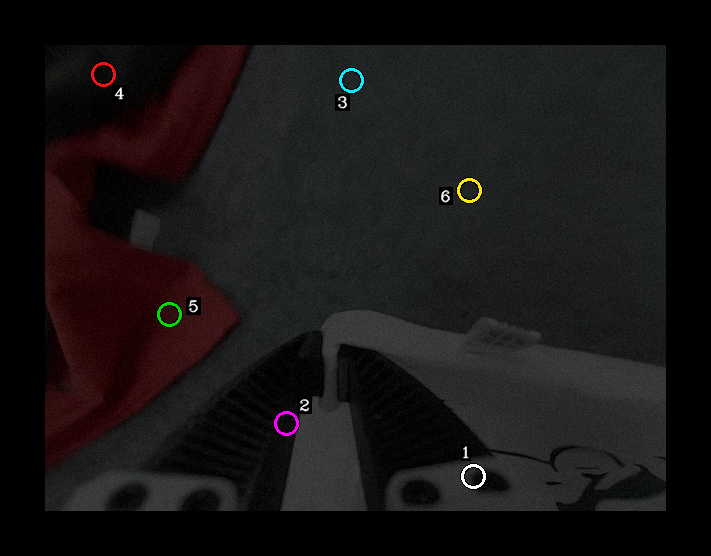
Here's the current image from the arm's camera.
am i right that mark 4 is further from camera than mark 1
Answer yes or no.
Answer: Yes.
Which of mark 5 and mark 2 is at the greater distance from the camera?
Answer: That would be mark 5.
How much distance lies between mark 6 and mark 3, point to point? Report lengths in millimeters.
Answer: That's roughly 96mm.
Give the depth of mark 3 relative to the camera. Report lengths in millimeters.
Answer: I'd say 265mm.
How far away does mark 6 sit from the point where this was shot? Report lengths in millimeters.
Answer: Its depth is about 261mm.
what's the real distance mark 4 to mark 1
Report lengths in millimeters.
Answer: They're about 266mm apart.
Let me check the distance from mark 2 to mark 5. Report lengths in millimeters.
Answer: 175mm or so.
